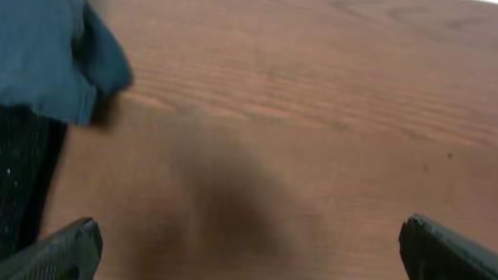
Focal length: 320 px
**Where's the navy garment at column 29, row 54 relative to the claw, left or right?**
left

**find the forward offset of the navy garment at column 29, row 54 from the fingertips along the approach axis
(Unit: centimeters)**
12.7

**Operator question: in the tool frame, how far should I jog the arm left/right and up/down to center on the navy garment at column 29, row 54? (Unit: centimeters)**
14.0 left, then 2.2 up

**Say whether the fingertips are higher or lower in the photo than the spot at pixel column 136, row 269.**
higher

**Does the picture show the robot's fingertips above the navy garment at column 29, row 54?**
no

